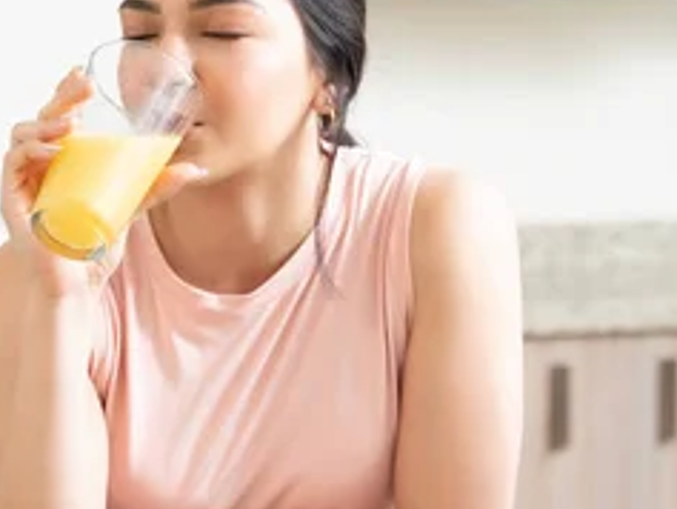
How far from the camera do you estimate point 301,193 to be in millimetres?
1973

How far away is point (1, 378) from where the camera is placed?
1.88m

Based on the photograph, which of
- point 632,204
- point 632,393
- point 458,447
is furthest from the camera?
point 632,204

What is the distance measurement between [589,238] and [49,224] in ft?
9.08

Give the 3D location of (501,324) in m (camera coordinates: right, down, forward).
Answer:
(0.13, 0.06, 1.91)

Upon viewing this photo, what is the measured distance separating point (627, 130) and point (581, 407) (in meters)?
0.86

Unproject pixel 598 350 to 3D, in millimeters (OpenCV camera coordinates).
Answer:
(407, 150, 3642)

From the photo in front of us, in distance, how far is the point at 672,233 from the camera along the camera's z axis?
4356 mm

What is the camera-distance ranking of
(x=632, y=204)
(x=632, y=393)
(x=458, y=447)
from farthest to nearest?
(x=632, y=204)
(x=632, y=393)
(x=458, y=447)

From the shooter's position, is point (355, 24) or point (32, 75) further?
point (32, 75)

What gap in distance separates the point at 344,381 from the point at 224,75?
29 cm

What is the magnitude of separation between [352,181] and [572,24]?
7.67ft

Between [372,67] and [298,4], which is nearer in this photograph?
[298,4]

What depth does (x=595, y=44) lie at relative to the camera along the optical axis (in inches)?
169

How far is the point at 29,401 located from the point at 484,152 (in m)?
2.51

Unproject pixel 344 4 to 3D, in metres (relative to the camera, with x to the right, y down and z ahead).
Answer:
(0.00, -0.21, 1.92)

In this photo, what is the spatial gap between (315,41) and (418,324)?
0.81 feet

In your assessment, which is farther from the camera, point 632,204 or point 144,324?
point 632,204

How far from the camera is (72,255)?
5.34ft

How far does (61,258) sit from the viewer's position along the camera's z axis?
1.71 meters

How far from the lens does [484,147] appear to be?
4192 mm

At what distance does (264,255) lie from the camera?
1988 mm

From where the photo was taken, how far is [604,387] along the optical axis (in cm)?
365
